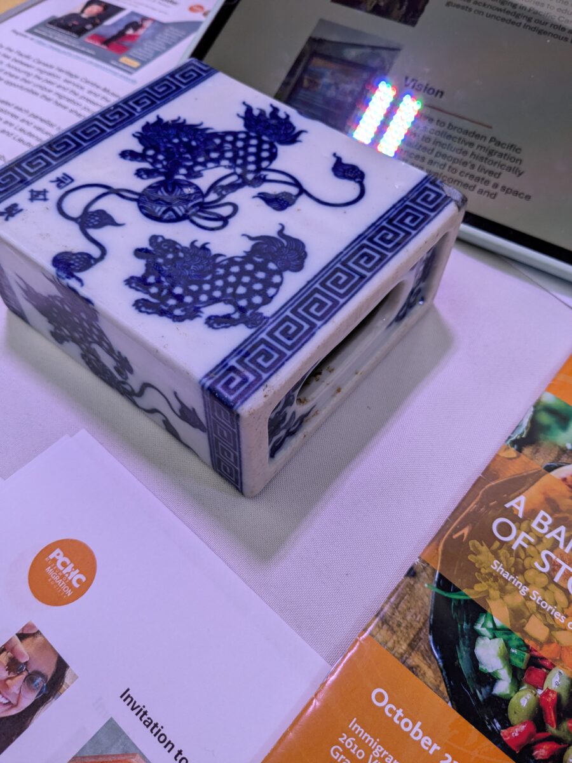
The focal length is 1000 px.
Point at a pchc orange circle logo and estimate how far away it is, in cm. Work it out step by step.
Position in the image: (61, 572)
Edge pixels: (35, 596), (89, 548)
Size in pixels = sqrt((89 - 35)**2 + (596 - 548)**2) = 72 px
True size ~ 2.2 cm
Depth = focal length * true size / size in pixels = 1000 * 2.2 / 72 = 30.6 cm
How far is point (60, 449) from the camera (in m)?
0.33
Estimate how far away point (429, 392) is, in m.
0.34
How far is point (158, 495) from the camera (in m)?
0.32
